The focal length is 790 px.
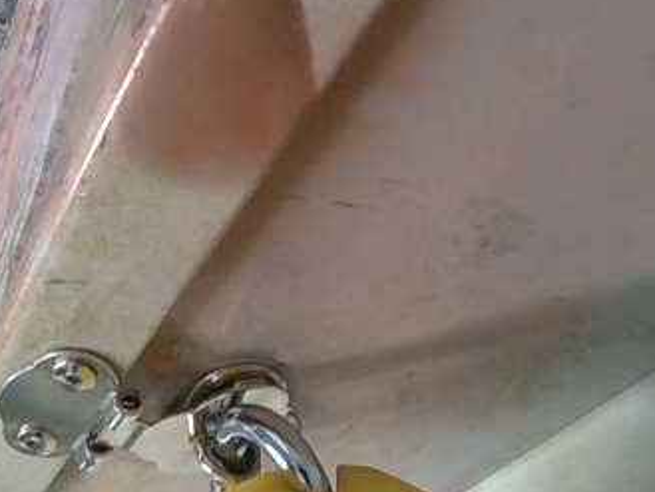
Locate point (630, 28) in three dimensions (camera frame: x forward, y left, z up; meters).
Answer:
(0.062, -0.024, 0.017)

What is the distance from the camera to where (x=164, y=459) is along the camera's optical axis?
105 millimetres

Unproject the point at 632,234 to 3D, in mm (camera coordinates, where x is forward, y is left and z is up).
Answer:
(84, -32, 1)

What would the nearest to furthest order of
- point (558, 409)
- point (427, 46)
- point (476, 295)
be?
point (427, 46)
point (476, 295)
point (558, 409)

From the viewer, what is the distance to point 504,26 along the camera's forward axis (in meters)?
0.060

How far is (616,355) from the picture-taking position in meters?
0.108

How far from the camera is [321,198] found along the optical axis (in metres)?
0.072

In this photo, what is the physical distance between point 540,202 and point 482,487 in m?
0.076

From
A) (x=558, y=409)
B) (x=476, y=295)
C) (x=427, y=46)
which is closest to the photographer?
(x=427, y=46)

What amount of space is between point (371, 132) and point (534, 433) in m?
0.076

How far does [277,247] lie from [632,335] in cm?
5.3

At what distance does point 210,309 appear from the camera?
83 mm

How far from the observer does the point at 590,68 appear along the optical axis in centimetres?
6.5

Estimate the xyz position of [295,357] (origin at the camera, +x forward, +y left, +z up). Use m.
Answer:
(0.093, 0.004, -0.013)

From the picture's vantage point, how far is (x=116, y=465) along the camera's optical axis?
4.39 inches

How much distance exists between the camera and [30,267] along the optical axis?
73 millimetres

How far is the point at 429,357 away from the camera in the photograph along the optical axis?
0.099 meters

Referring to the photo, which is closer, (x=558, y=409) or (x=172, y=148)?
(x=172, y=148)

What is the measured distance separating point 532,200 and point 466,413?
0.154 feet

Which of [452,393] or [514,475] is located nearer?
[452,393]

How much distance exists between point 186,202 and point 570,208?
0.126 ft

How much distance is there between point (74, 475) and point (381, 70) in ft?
0.269
